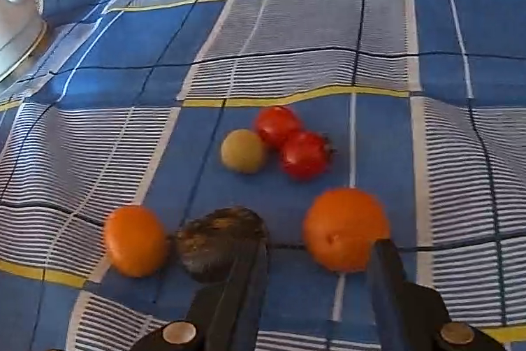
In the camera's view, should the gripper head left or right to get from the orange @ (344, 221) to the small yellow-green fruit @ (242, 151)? Left.
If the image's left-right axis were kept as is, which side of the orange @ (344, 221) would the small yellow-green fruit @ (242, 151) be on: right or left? Left.
